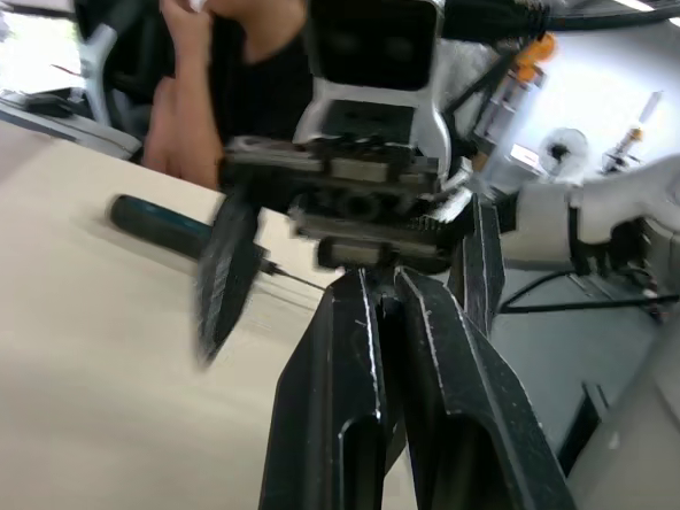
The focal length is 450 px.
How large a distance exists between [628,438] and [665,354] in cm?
6.8

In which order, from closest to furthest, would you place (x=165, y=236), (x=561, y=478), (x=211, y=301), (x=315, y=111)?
(x=561, y=478), (x=211, y=301), (x=315, y=111), (x=165, y=236)

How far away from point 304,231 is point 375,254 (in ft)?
0.09

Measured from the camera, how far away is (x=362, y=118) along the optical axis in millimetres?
158

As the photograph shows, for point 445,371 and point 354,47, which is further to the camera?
point 354,47

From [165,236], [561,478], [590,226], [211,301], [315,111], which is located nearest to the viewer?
[561,478]

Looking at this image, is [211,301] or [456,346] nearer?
[456,346]

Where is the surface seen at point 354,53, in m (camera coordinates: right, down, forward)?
(0.005, -0.068, 0.153)

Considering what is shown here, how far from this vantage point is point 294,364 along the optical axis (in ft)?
0.22

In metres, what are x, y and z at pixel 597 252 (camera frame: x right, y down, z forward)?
(0.172, -0.002, 0.298)

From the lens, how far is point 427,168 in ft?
0.50

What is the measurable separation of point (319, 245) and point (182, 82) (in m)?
0.76

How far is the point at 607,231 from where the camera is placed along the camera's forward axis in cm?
29.0

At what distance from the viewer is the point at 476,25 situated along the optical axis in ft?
0.53

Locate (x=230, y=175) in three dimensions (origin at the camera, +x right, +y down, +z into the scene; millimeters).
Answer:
(-39, -29, 163)

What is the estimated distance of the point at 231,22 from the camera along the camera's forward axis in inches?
33.06

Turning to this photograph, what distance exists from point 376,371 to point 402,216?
0.10 meters

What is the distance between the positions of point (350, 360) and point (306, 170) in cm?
10.4

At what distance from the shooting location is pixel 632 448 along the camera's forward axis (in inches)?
11.99

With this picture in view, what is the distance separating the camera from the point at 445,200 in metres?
0.16

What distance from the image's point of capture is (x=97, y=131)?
918mm

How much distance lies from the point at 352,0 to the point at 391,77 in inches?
1.13

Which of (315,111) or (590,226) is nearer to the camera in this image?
(315,111)
